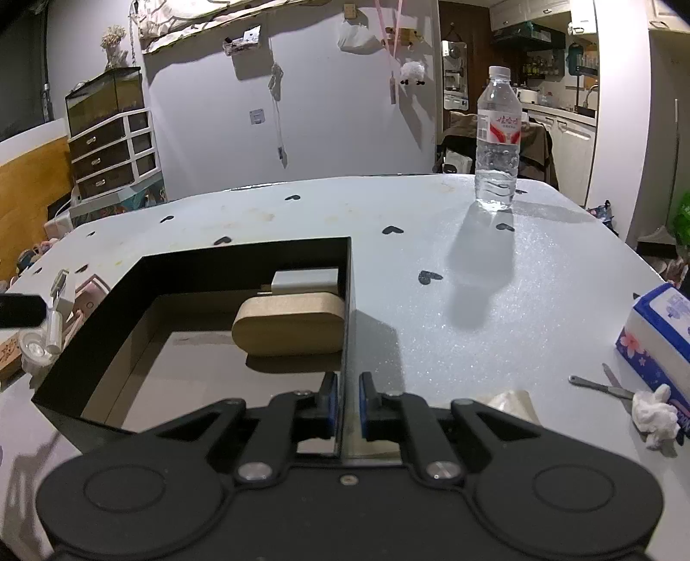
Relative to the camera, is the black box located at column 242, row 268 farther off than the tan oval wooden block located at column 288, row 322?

Yes.

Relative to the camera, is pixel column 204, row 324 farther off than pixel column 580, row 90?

No.

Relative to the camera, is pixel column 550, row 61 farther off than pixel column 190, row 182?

Yes.

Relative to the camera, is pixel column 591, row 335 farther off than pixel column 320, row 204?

No.

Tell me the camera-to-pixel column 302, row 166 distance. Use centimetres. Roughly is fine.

Around 114 centimeters.

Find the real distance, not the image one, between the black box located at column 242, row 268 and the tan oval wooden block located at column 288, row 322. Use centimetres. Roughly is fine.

Around 7 centimeters.

